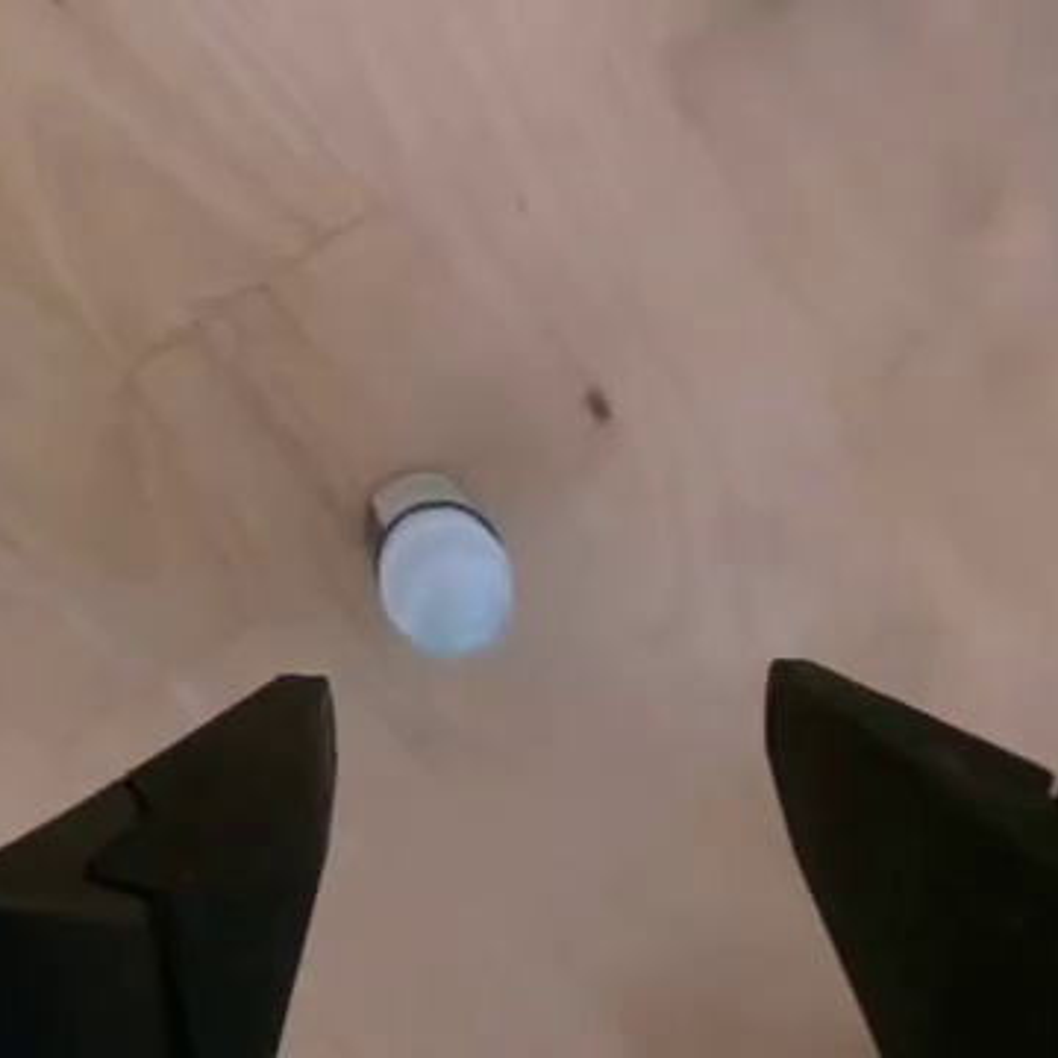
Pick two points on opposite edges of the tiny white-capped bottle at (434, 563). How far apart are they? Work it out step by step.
Real size ≈ 1.7 cm
Opposite edges: (378, 571), (507, 555)
Apparent size = √((507 - 378)² + (571 - 555)²) = 130 px
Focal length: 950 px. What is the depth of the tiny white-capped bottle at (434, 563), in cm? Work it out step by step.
Depth = focal length · real size / apparent size = 950 · 1.7 / 130 = 12.4 cm
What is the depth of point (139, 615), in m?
0.151
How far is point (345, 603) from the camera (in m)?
0.156
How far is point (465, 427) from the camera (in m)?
0.151
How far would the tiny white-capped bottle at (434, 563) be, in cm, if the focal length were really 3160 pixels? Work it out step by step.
Depth = focal length · real size / apparent size = 3160 · 1.7 / 130 = 41.3 cm
